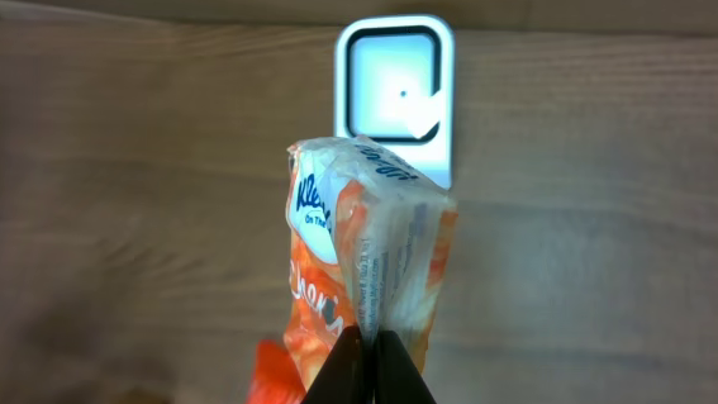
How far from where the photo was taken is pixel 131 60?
1.582ft

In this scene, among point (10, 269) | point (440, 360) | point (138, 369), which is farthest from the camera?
point (10, 269)

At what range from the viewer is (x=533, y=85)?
344mm

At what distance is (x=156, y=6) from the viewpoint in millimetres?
463

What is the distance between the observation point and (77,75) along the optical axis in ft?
1.65

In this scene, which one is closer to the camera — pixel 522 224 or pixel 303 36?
pixel 522 224

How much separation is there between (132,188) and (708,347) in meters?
0.53

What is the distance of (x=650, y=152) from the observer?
1.010 ft

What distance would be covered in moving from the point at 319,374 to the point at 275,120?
0.36m

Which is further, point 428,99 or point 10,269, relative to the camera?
point 10,269

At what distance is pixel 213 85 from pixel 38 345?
328 mm

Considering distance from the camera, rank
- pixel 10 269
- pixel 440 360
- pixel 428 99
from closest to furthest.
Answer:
pixel 428 99 < pixel 440 360 < pixel 10 269

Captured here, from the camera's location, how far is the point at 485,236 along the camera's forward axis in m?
0.33

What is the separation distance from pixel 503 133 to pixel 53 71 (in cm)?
53.9

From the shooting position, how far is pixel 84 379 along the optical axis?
414 mm

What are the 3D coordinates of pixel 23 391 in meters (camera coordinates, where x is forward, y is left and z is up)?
(0.432, 0.344, -0.195)

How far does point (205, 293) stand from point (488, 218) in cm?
26.8

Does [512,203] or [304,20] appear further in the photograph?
[304,20]

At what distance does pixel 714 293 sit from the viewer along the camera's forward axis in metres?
0.28

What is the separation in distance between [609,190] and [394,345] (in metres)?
0.30

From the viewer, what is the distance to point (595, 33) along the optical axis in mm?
338

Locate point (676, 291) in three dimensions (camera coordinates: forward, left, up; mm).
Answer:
(285, -230, -65)

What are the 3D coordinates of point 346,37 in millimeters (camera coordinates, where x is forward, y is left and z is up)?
(300, 9, 120)
